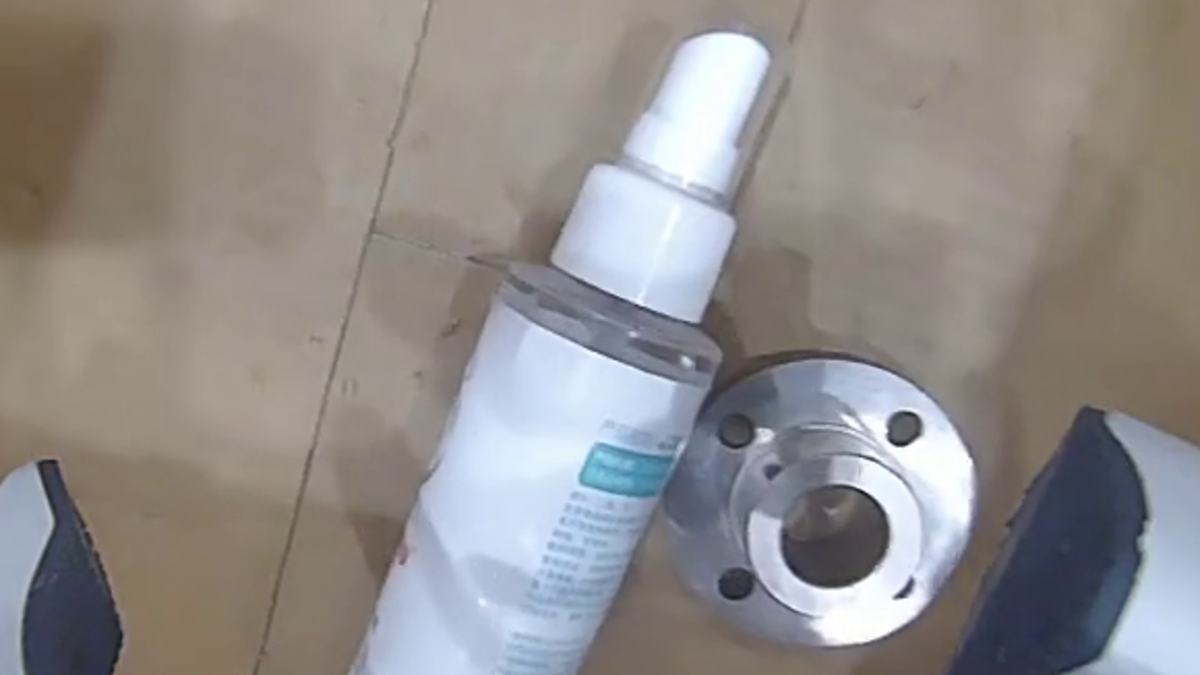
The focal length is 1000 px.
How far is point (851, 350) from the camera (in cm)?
17.4
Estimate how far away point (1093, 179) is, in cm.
16.3
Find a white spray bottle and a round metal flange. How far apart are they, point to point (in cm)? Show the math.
White spray bottle: at (555, 471), depth: about 15.1 cm
Round metal flange: at (828, 526), depth: about 17.7 cm
Offset in the image plane: about 5.0 cm
Depth offset = 17.7 - 15.1 = 2.6 cm
Distance = sqrt(offset in the image plane^2 + depth offset^2) = sqrt(5.0^2 + 2.6^2) = 5.6 cm
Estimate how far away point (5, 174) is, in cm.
18.3
